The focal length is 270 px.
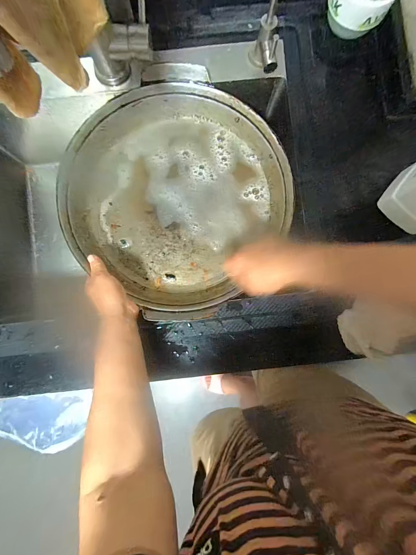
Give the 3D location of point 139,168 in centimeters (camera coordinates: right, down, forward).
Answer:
(-11.8, -18.7, 46.5)

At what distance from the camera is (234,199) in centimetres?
46.4

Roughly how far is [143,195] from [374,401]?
0.549 metres

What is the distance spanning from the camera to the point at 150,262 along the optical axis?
45.5cm

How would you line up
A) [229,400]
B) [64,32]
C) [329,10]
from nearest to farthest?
[64,32] → [329,10] → [229,400]

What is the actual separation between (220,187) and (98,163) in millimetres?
207

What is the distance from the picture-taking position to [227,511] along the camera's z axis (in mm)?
226

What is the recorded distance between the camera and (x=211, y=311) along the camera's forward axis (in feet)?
1.280

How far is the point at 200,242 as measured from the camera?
46.1 centimetres

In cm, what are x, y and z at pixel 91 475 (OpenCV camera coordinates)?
(-11.4, 19.3, 26.4)

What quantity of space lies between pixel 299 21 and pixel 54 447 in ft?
2.730

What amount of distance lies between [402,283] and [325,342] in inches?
6.85

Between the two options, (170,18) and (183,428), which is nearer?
(170,18)

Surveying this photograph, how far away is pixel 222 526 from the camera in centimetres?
21.1

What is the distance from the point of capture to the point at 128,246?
1.495ft

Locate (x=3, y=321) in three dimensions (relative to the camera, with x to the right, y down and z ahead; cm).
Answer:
(-40.3, 8.6, 53.4)

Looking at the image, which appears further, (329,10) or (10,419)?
(10,419)

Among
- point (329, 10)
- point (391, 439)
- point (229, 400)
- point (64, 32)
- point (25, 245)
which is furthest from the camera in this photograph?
point (229, 400)

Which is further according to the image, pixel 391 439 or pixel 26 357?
pixel 26 357

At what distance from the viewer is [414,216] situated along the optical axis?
384mm

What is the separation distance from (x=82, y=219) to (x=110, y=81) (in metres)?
0.225

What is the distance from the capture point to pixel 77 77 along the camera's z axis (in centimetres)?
21.8

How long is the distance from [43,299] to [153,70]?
0.482 meters
